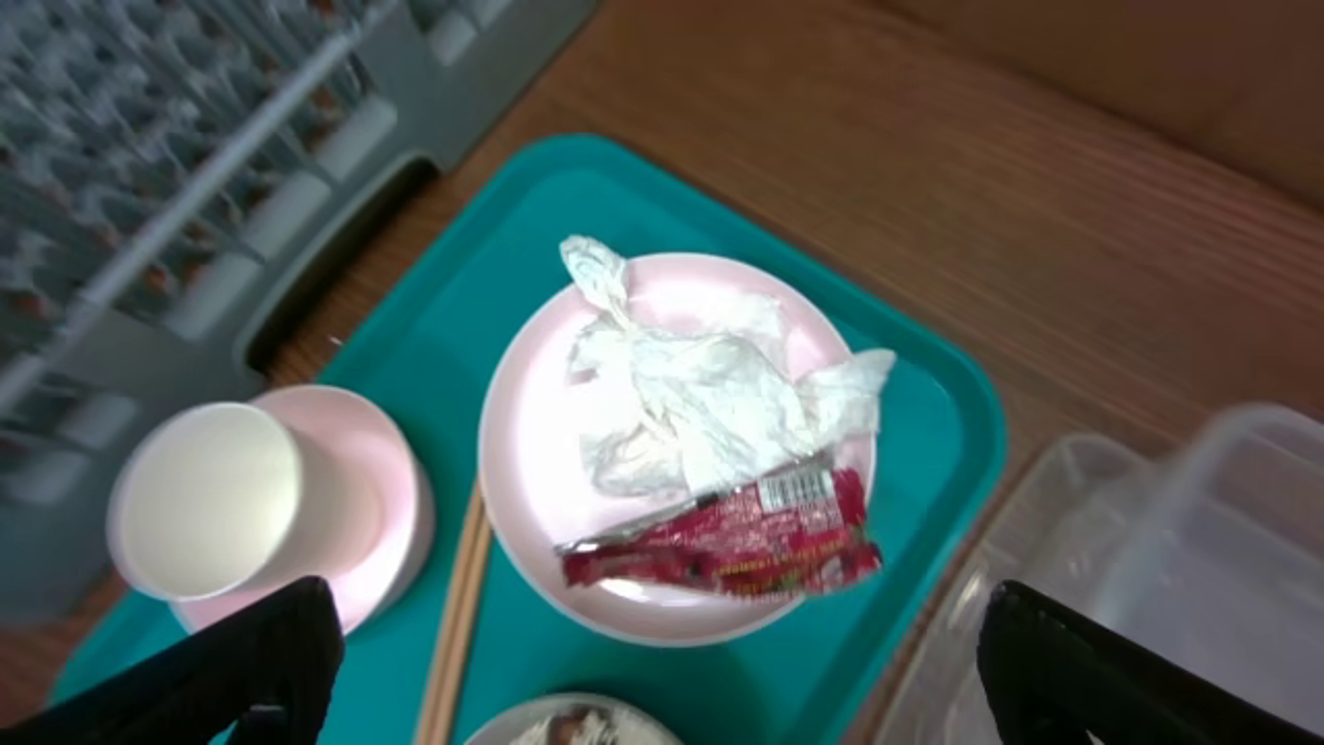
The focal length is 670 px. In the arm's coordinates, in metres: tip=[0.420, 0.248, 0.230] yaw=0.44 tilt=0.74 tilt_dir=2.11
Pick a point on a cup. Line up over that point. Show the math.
Cup: at (245, 514)
Where the gripper would land: (698, 595)
Error right in the picture ≈ -0.176 m
Error up in the picture ≈ 0.029 m
Picture right, in the arm's axes = (cos(yaw), sin(yaw)) = (cos(0.44), sin(0.44)) = (0.905, 0.426)
Picture up, in the arm's axes = (-sin(yaw), cos(yaw)) = (-0.426, 0.905)
Move = error right · picture right + error up · picture up = -0.176 · (0.905, 0.426) + 0.029 · (-0.426, 0.905) = (-0.172, -0.049) m
New position = tip + move = (0.420, 0.248) + (-0.172, -0.049) = (0.248, 0.199) m
Distance to move = √((-0.172)² + (-0.049)²) = 0.179 m
Already lined up (within 0.02 m)? 0.179 ≥ 0.02, so no
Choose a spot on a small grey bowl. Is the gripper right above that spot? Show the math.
Small grey bowl: at (567, 700)
Where the gripper would land: (698, 595)
Error right in the picture ≈ -0.055 m
Error up in the picture ≈ -0.042 m
Picture right, in the arm's axes = (cos(yaw), sin(yaw)) = (cos(0.44), sin(0.44)) = (0.905, 0.426)
Picture up, in the arm's axes = (-sin(yaw), cos(yaw)) = (-0.426, 0.905)
Move = error right · picture right + error up · picture up = -0.055 · (0.905, 0.426) + (-0.042) · (-0.426, 0.905) = (-0.032, -0.061) m
New position = tip + move = (0.420, 0.248) + (-0.032, -0.061) = (0.388, 0.187) m
Distance to move = √((-0.032)² + (-0.061)²) = 0.069 m
Lined up (within 0.02 m)? 0.069 ≥ 0.02, so no
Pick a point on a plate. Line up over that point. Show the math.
Plate: at (549, 508)
Where the gripper would land: (698, 595)
Error right in the picture ≈ -0.072 m
Error up in the picture ≈ 0.039 m
Picture right, in the arm's axes = (cos(yaw), sin(yaw)) = (cos(0.44), sin(0.44)) = (0.905, 0.426)
Picture up, in the arm's axes = (-sin(yaw), cos(yaw)) = (-0.426, 0.905)
Move = error right · picture right + error up · picture up = -0.072 · (0.905, 0.426) + 0.039 · (-0.426, 0.905) = (-0.082, 0.005) m
New position = tip + move = (0.420, 0.248) + (-0.082, 0.005) = (0.338, 0.253) m
Distance to move = √((-0.082)² + 0.005²) = 0.082 m
Already lined up (within 0.02 m)? 0.082 ≥ 0.02, so no
